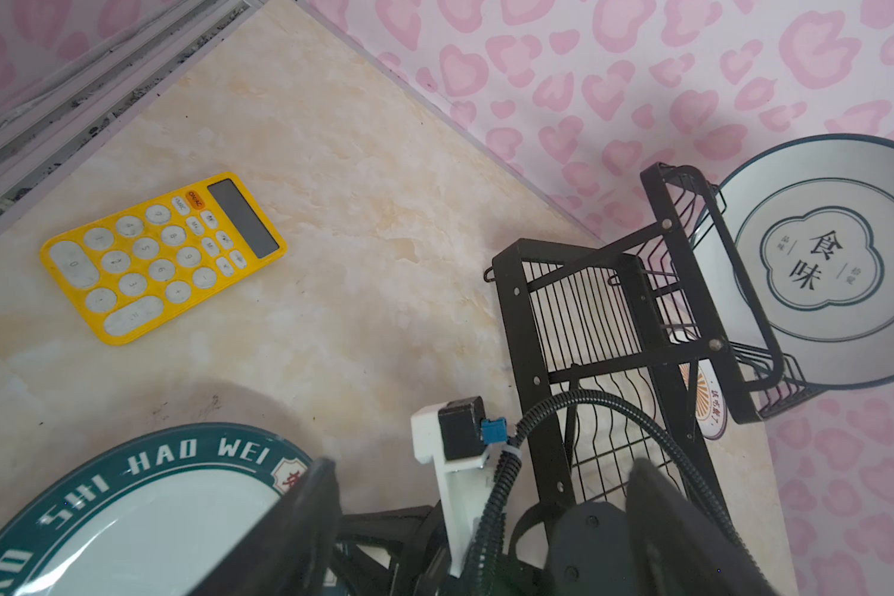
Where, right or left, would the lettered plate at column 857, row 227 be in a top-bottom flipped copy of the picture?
right
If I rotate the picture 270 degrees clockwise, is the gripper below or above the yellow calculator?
above
